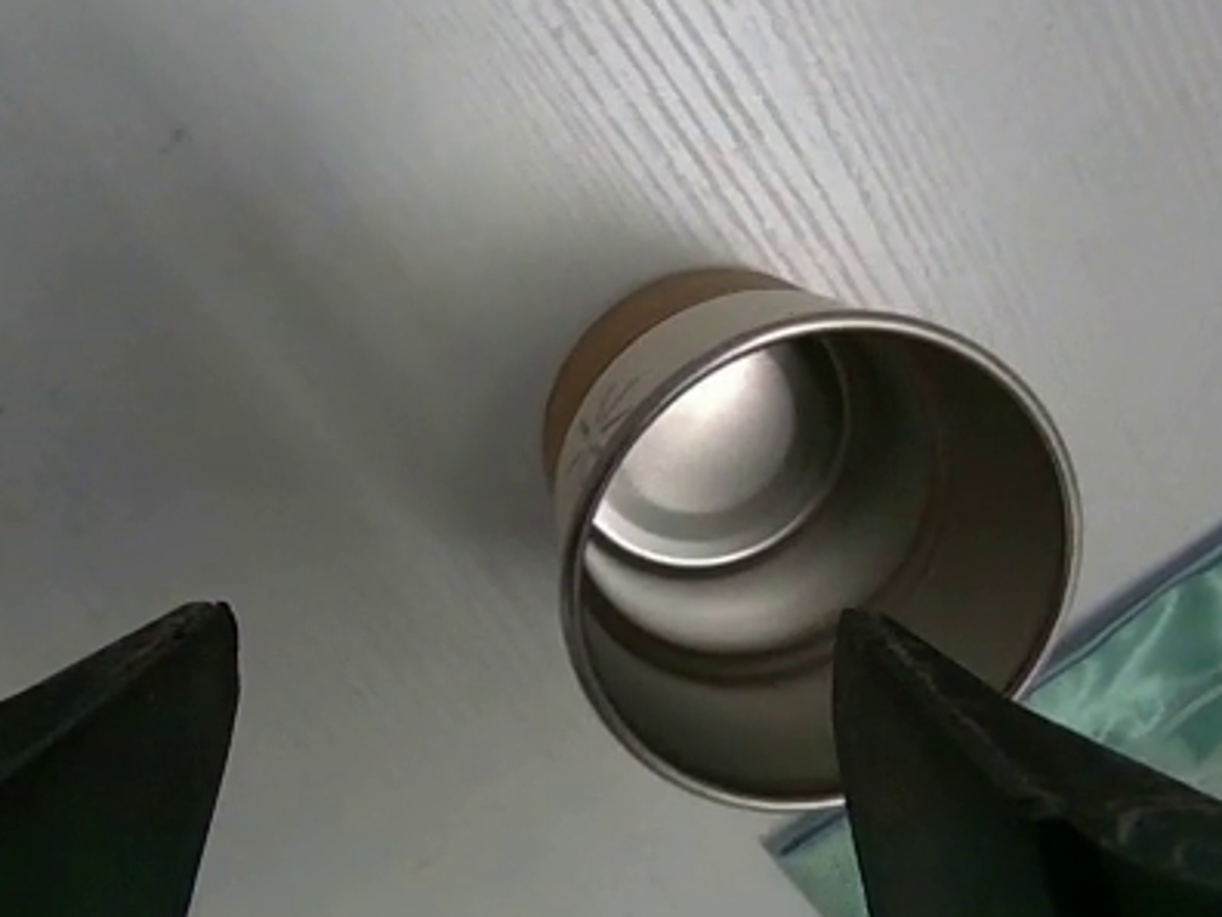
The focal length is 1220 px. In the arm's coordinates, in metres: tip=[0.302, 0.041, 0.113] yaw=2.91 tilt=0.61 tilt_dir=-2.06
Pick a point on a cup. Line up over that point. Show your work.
Cup: pixel (813, 535)
Spot straight below the gripper: (462, 439)
Offset right in the picture ≈ 0.072 m
Offset up in the picture ≈ -0.021 m
Picture right, in the arm's axes = (cos(yaw), sin(yaw)) = (cos(2.91), sin(2.91)) = (-0.973, 0.230)
Picture up, in the arm's axes = (-sin(yaw), cos(yaw)) = (-0.230, -0.973)
Move = offset right * picture right + offset up * picture up = 0.072 * (-0.973, 0.230) + (-0.021) * (-0.230, -0.973) = (-0.065, 0.037) m
Target = tip + move = (0.302, 0.041) + (-0.065, 0.037) = (0.237, 0.078) m
Distance to move = sqrt((-0.065)^2 + 0.037^2) = 0.075 m
Lined up to begin with (within 0.02 m)? 0.075 >= 0.02, so no
